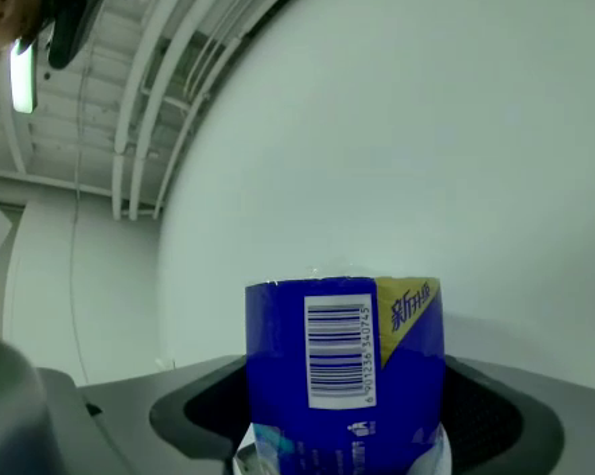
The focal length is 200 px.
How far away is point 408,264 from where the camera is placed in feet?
0.465

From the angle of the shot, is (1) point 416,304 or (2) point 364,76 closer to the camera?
(1) point 416,304

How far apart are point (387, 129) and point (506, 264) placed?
0.165 metres

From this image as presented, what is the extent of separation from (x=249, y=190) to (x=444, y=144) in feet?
1.102

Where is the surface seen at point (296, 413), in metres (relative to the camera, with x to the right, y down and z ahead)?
(-0.004, 0.068, 0.065)

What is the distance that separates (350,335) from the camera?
67 millimetres

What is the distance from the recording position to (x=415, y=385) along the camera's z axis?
0.191ft

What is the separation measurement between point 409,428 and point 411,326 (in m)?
0.044

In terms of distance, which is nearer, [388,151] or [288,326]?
[288,326]

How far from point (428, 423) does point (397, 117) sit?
238 millimetres

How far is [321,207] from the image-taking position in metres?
0.233

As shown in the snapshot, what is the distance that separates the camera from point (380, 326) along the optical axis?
0.217ft

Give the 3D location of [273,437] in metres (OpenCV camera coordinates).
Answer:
(-0.016, 0.085, 0.066)

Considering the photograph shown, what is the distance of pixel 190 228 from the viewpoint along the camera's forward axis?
0.778m

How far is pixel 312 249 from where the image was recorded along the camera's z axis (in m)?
0.231

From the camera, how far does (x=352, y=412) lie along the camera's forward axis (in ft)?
0.188

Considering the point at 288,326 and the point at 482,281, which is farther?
the point at 482,281

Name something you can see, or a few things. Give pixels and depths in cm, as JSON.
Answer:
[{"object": "new roll", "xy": [347, 396], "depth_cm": 5.9}]
